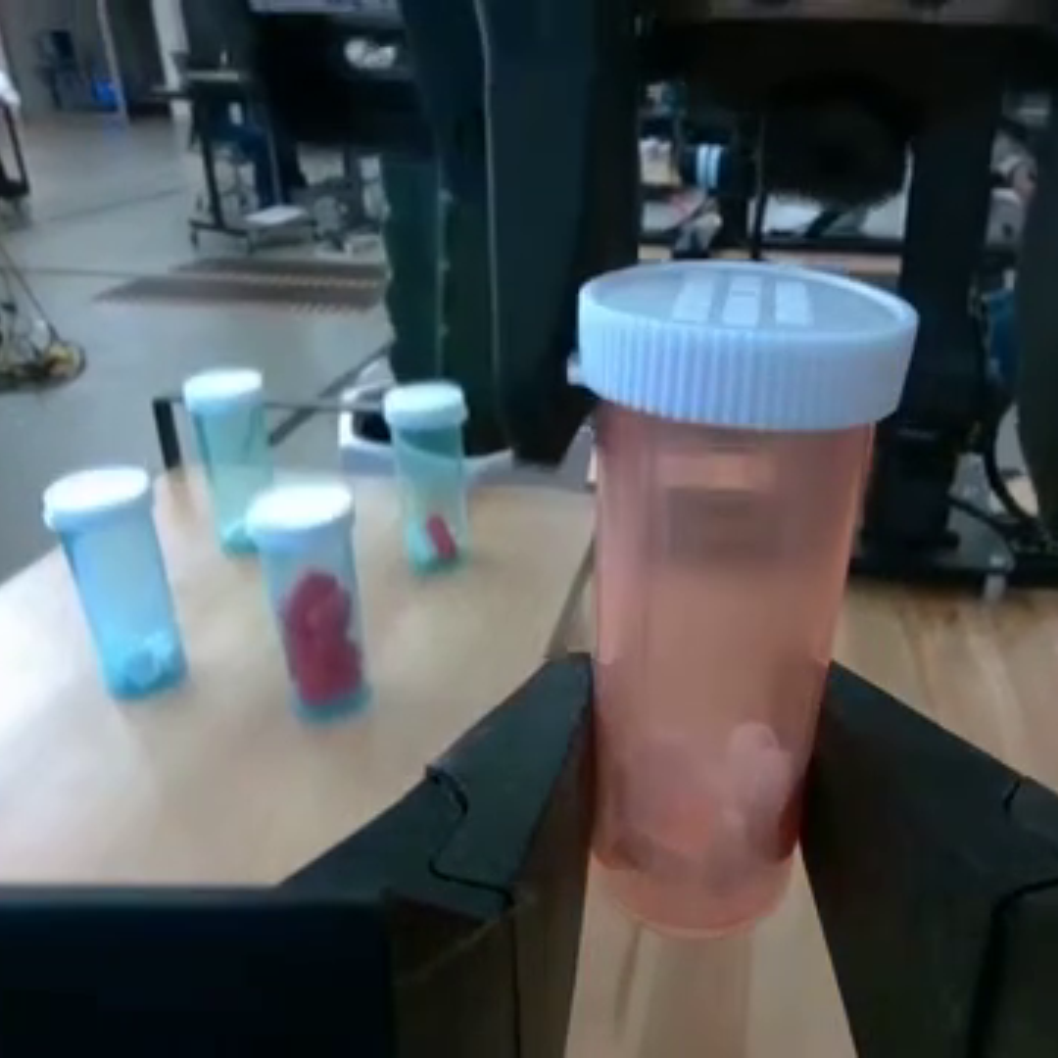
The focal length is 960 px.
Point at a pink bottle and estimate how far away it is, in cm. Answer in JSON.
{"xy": [736, 589], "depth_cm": 8.1}
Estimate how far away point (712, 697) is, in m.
0.086
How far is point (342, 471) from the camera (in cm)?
44.2
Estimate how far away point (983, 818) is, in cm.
6.8
